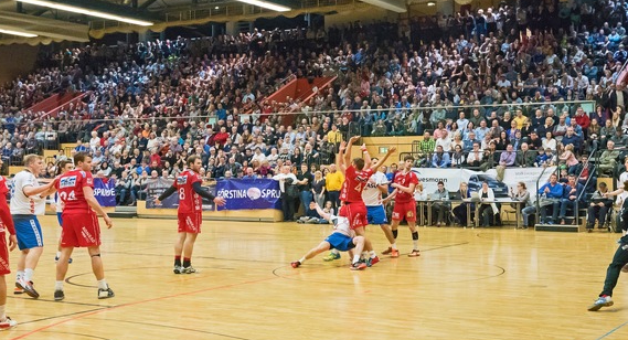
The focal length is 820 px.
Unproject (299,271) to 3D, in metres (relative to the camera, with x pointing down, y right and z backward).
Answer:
(1.52, -0.22, -12.31)

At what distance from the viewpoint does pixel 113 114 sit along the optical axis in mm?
35285

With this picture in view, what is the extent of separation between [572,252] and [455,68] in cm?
1381

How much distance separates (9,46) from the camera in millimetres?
45582

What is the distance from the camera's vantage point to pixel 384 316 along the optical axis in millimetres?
8371

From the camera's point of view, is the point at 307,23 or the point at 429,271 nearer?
the point at 429,271

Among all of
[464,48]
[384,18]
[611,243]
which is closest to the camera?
[611,243]

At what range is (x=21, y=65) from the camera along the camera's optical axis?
45.9 metres

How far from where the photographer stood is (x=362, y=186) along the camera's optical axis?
504 inches

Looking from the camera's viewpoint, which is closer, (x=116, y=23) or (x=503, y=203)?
(x=503, y=203)

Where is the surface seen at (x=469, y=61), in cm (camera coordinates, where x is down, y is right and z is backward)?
(-376, 538, -2825)

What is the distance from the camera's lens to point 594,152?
20.7 meters

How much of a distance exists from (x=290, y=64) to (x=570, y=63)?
40.7ft

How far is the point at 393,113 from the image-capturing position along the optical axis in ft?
82.3

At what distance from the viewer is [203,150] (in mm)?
27419

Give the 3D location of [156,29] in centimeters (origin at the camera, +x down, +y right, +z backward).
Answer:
(-568, -637, -3302)

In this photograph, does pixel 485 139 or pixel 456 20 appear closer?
pixel 485 139

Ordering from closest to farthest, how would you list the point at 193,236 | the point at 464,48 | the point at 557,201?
the point at 193,236 < the point at 557,201 < the point at 464,48

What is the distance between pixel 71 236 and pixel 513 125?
1567cm

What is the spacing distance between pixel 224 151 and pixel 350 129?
14.7 ft

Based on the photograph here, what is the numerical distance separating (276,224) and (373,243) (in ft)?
21.7

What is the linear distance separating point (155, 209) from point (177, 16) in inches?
344

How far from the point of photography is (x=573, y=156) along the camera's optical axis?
68.7 feet
